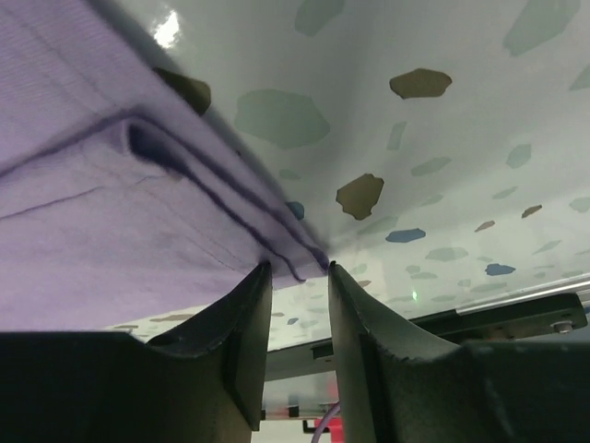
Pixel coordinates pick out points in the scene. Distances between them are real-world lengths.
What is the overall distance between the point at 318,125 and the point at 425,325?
0.214m

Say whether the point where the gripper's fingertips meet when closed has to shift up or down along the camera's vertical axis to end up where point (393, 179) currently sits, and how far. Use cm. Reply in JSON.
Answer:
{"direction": "up", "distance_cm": 3.3}

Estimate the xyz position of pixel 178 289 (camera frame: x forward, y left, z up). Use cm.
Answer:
(17.0, 5.8, -2.9)

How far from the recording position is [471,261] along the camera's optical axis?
173 millimetres

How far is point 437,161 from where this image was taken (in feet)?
0.346

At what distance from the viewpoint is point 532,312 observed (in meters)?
0.232

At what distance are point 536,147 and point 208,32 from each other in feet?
0.302

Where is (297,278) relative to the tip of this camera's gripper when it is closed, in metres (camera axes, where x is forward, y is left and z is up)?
(0.019, 0.001, -0.006)

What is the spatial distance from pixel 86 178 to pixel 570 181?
0.148 meters

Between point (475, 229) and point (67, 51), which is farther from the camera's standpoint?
point (475, 229)

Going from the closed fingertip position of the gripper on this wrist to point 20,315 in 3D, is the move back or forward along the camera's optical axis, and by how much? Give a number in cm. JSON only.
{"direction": "forward", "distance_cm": 3.5}

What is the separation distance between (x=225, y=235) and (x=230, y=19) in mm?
75

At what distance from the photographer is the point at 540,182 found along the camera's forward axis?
0.118 metres

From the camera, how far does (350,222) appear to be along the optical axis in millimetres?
133

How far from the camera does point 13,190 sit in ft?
0.316

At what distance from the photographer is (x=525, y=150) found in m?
0.104

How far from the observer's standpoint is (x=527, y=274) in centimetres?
19.4

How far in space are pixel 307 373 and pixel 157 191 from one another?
0.359 m

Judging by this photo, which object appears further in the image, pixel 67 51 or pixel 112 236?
pixel 112 236

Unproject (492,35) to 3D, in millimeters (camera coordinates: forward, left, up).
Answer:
(72, -38, 38)

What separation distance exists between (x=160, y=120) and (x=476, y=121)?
78 mm

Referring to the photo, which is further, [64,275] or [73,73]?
[64,275]

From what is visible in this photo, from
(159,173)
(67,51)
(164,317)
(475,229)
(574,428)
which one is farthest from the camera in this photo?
(164,317)

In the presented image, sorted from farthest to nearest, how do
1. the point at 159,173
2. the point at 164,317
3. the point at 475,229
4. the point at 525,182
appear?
1. the point at 164,317
2. the point at 475,229
3. the point at 525,182
4. the point at 159,173

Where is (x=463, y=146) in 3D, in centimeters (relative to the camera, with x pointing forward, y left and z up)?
(10.0, -4.5, 2.3)

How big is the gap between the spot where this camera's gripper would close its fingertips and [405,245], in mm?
46

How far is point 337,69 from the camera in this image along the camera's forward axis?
7.7 cm
